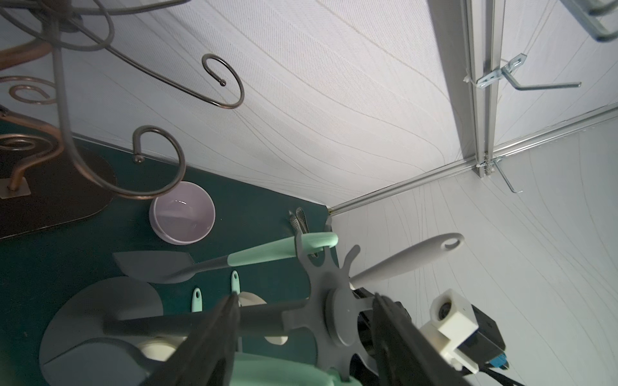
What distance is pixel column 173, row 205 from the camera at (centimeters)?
Approximately 43.0 cm

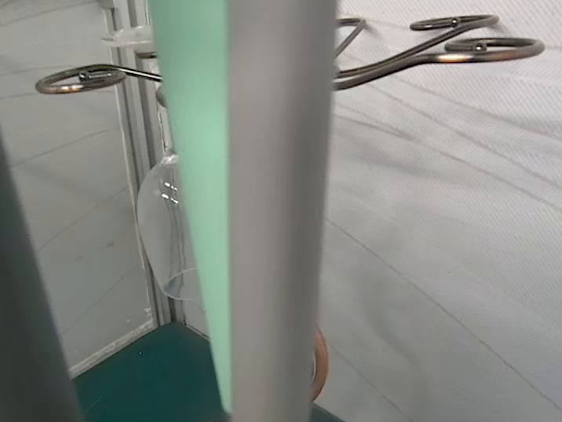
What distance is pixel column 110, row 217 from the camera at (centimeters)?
Approximately 59.5 cm

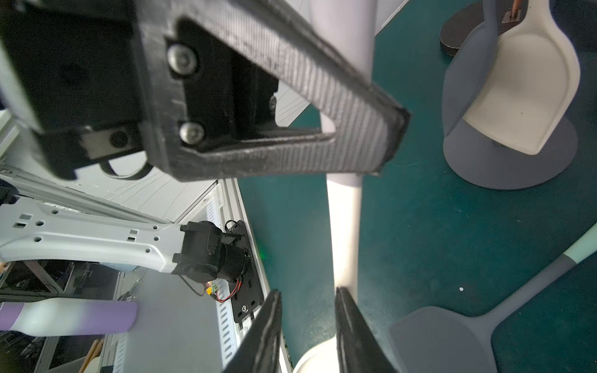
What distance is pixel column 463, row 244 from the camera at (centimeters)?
Approximately 27.6 cm

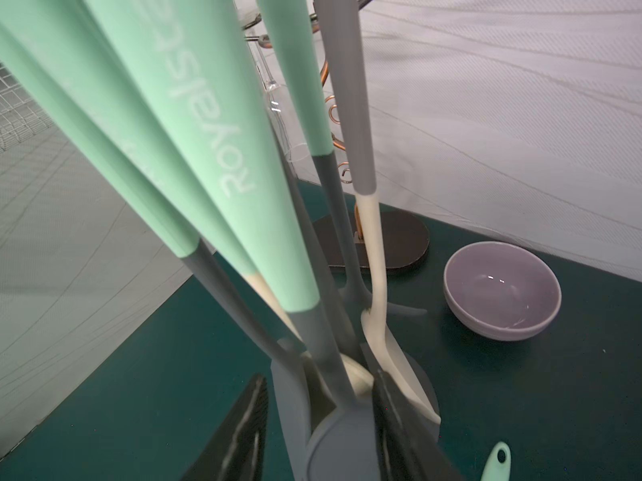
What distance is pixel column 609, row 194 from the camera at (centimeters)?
Approximately 33.2 cm

